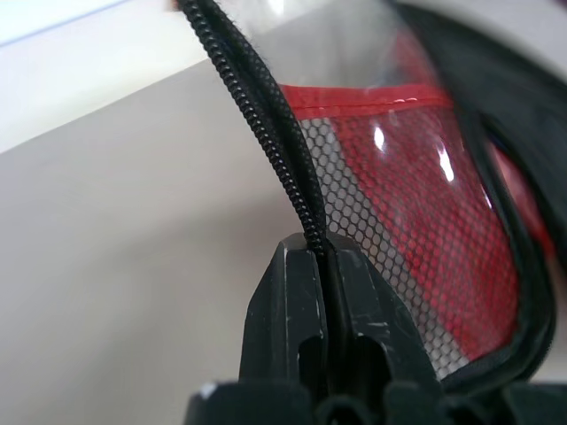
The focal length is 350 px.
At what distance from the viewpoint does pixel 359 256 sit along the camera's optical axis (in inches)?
2.96

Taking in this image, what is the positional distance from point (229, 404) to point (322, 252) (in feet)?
0.124

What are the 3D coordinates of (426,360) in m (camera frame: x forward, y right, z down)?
(0.060, 0.025, 0.025)

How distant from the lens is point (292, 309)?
2.46 inches

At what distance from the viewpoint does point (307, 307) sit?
0.063 m

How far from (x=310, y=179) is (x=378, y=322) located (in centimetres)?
3.5

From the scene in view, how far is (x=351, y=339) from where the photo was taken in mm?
60

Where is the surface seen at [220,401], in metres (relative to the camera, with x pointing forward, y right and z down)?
(0.049, -0.009, 0.027)

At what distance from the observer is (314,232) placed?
0.261ft

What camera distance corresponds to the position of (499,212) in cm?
16.9

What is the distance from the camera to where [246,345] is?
0.062 metres

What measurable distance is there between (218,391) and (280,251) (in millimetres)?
33

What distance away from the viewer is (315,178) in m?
0.083

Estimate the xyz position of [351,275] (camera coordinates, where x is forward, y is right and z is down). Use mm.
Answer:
(70, 13, 12)

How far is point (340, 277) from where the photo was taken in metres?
0.069
